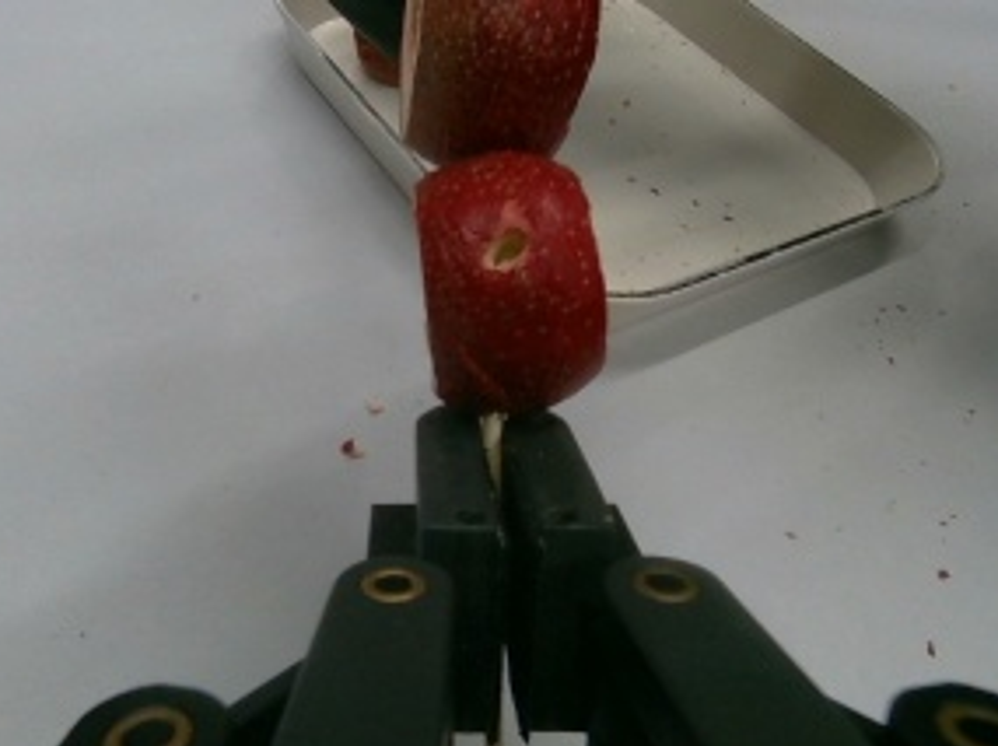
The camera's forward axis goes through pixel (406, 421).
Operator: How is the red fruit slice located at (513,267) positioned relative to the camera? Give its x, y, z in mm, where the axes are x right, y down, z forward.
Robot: (12, -17, 85)
